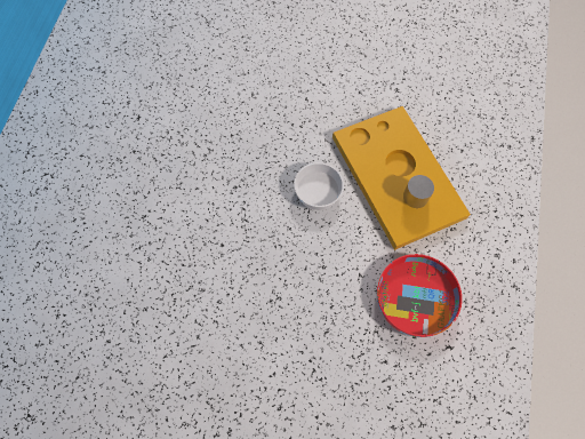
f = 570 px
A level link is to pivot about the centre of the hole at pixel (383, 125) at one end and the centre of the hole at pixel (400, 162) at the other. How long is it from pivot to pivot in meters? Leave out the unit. 0.07
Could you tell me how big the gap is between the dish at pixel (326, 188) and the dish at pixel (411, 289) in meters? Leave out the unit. 0.12
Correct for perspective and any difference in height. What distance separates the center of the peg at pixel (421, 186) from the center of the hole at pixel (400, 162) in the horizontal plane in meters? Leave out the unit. 0.06
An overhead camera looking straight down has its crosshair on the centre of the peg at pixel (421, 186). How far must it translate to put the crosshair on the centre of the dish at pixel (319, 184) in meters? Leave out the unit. 0.14
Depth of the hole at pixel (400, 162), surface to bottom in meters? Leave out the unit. 0.01
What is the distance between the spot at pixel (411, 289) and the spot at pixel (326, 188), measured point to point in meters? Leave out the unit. 0.20
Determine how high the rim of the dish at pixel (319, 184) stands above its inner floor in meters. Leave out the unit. 0.02
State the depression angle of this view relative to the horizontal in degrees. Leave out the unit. 67
